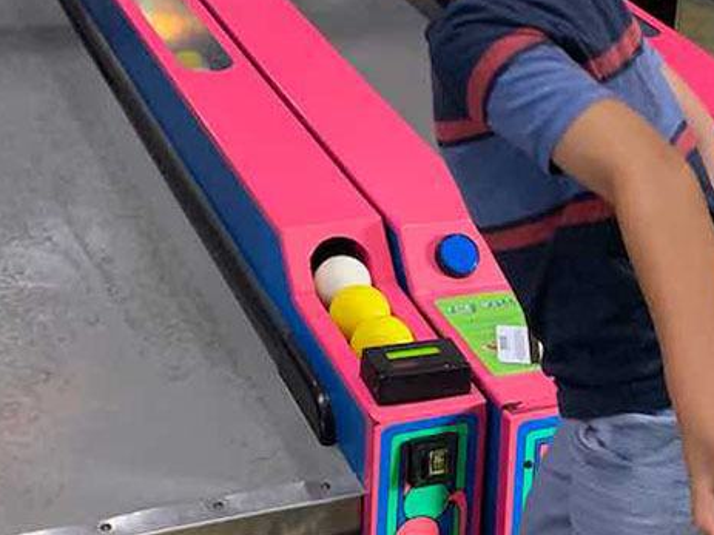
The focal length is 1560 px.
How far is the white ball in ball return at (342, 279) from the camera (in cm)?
221.1
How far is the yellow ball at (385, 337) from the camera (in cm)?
207.0
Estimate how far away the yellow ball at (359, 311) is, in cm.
213.9
